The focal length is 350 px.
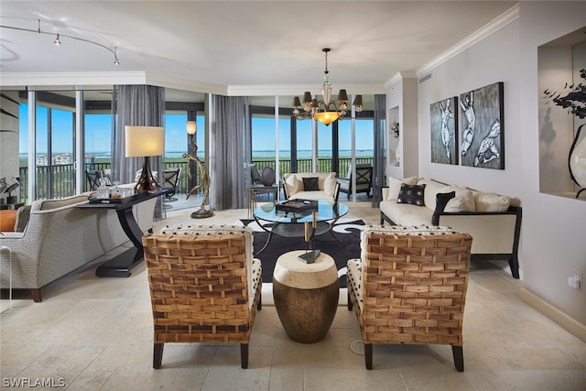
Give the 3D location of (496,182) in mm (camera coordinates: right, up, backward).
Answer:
(2330, 147, -3961)

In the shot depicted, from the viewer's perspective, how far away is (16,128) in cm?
653

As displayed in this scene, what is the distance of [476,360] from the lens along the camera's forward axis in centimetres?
211

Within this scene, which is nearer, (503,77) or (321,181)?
(503,77)

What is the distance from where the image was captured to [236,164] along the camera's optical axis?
25.4 ft

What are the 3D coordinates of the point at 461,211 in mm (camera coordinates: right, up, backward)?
(1745, -161, -3578)

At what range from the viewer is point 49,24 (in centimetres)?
388

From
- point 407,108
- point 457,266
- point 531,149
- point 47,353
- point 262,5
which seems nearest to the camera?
point 457,266

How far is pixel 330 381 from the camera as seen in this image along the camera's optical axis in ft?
6.32

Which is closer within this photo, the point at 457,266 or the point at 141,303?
the point at 457,266

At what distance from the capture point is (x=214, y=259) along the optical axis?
6.16 feet

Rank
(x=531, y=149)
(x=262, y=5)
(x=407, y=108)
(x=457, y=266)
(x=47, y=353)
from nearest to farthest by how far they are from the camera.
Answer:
(x=457, y=266), (x=47, y=353), (x=531, y=149), (x=262, y=5), (x=407, y=108)

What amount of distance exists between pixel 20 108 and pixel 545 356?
28.0 ft

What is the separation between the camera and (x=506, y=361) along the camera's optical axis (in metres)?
2.09

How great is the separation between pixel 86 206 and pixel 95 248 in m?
0.71

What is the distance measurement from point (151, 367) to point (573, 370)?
97.4 inches

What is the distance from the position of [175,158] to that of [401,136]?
18.3ft

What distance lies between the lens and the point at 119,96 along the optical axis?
20.9 feet

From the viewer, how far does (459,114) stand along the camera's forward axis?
4762mm

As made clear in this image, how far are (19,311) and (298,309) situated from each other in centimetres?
236

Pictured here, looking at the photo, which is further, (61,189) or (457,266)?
(61,189)

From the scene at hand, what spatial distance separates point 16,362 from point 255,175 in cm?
588

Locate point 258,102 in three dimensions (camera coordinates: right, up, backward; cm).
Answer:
(-80, 216, -802)
